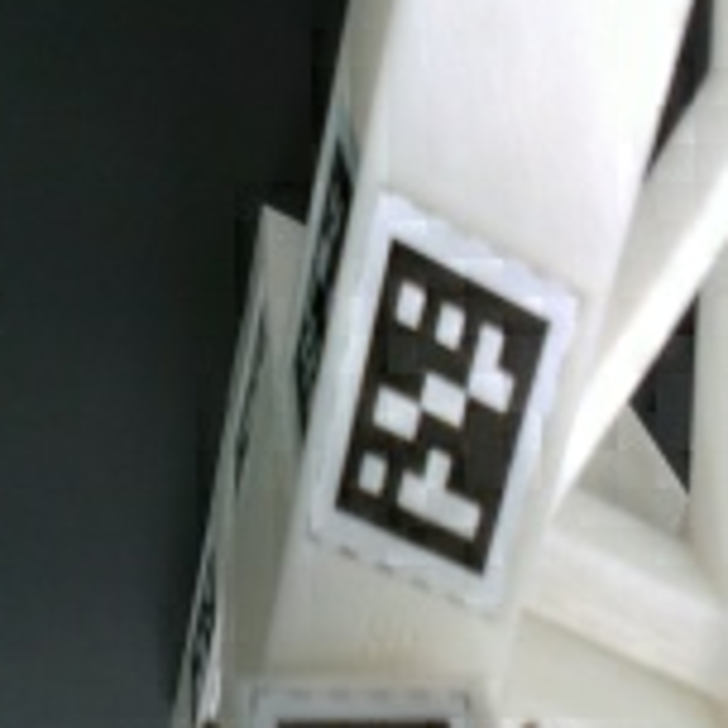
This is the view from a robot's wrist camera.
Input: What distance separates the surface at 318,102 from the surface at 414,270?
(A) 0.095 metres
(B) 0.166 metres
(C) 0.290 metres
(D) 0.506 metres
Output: A
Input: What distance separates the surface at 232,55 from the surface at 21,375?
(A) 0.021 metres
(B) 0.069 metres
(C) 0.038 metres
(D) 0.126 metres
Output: B
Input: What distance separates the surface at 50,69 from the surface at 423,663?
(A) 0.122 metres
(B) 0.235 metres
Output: A
